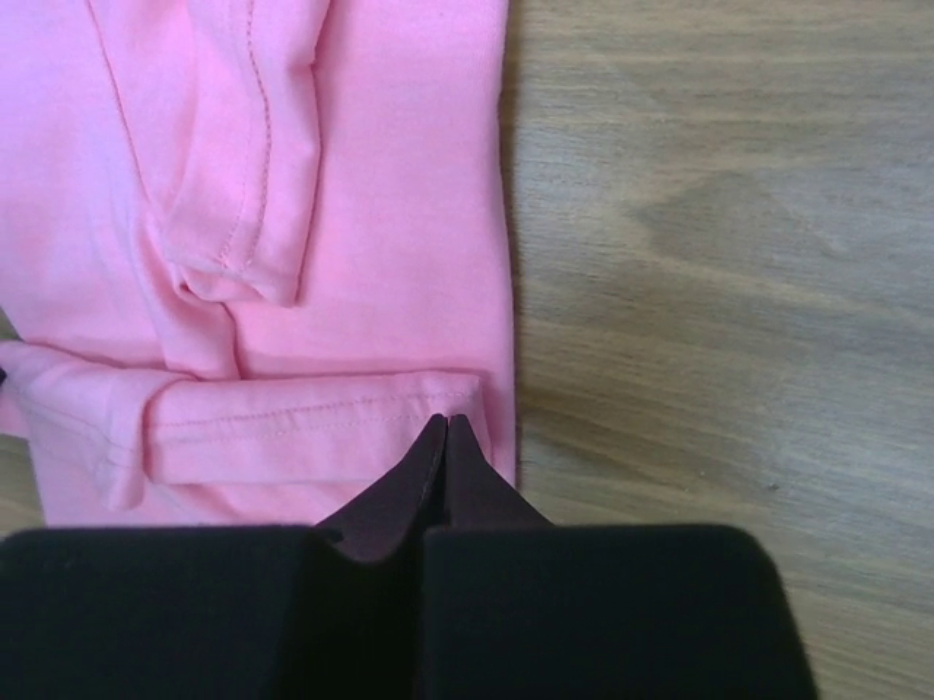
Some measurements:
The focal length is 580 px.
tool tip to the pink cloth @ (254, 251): 0.08 m
